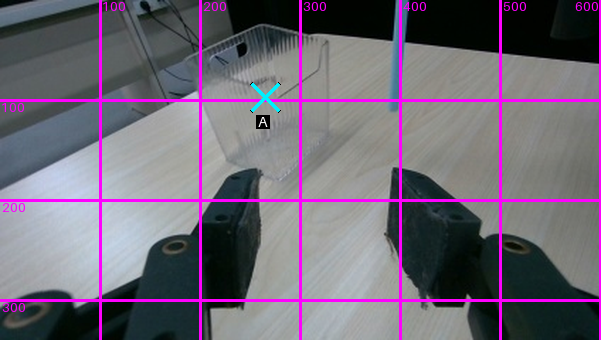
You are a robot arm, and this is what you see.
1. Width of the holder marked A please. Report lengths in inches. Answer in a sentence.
The breadth of the holder marked A is about 4.9 in.
